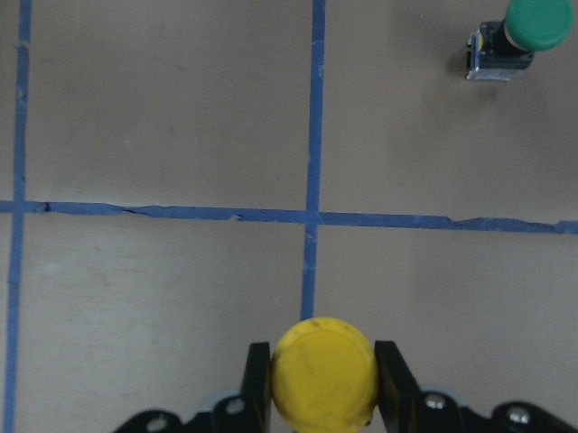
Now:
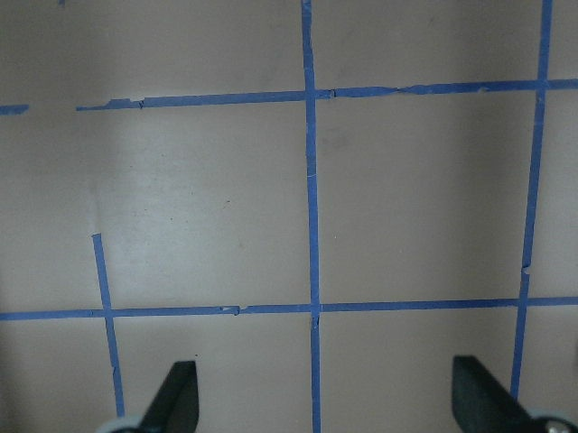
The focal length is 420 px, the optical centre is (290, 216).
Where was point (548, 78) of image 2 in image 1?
[320, 209]
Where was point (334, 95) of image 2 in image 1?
[47, 209]
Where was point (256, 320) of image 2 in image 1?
out of view
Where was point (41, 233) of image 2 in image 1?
out of view
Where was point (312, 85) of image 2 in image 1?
[20, 195]
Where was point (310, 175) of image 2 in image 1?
[12, 309]
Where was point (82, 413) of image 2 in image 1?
out of view
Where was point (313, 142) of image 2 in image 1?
[19, 266]
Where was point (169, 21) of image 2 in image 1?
out of view
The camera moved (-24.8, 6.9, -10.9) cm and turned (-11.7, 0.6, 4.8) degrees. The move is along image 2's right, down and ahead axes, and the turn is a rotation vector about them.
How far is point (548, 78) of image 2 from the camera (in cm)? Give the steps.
Match in image 1: (320, 209)
Lens distortion: small
With the camera's turn undone = (320, 209) rotated by (11.7, -0.6, -4.8) degrees = (312, 119)
Shift in x = 312 − 548 = -236 px
Pixels from centre = 312 − 290 = 22 px
Depth = (focal length × move right − pixels from centre × move ahead) ÷ shift = (420 × (-24.8) − 22 × (-10.9)) ÷ (-236) = (-10416 − (-239.8)) ÷ (-236) = -10176.2 ÷ (-236) = 43.1 cm
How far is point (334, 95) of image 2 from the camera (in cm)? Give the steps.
Match in image 1: (47, 209)
Lens distortion: small
With the camera's turn undone = (47, 209) rotated by (11.7, -0.6, -4.8) degrees = (33, 143)
Shift in x = 33 − 334 = -301 px
Pixels from centre = 33 − 290 = -257 px
Depth = (focal length × move right − pixels from centre × move ahead) ÷ shift = (420 × (-24.8) − (-257) × (-10.9)) ÷ (-301) = (-10416 − 2801.3) ÷ (-301) = -13217.3 ÷ (-301) = 43.9 cm
